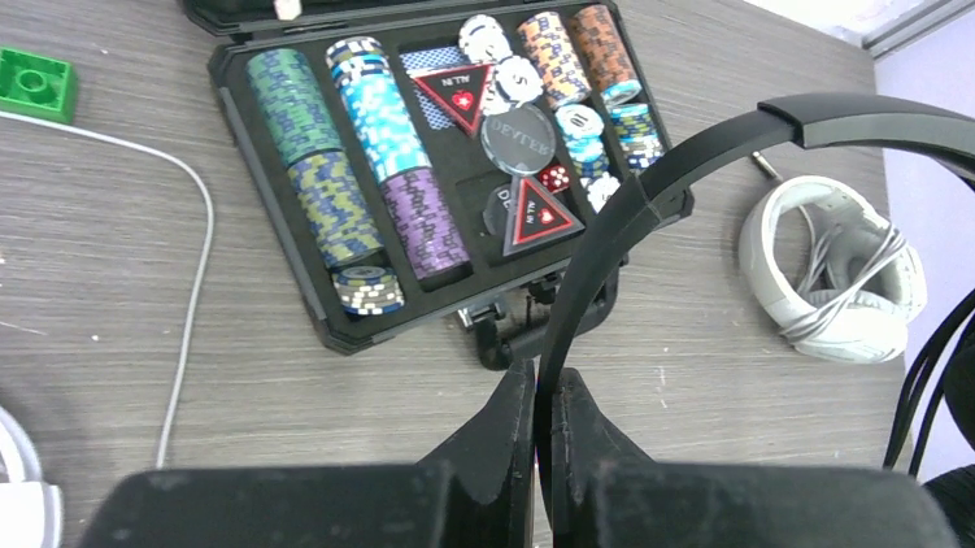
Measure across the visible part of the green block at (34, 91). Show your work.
True span ≈ 3.7 cm
Opposite edges: (29, 116), (42, 58)
Apparent span = √((42 − 29)² + (116 − 58)²) = 59 px
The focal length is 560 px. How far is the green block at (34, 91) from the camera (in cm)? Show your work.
Distance from the camera = focal length × true span / apparent span = 560 × 3.7 / 59 = 35.1 cm
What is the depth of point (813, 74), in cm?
69.4
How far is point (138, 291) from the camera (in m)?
0.352
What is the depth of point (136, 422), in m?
0.343
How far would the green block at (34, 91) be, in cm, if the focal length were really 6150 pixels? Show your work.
Distance from the camera = focal length × true span / apparent span = 6150 × 3.7 / 59 = 385.7 cm
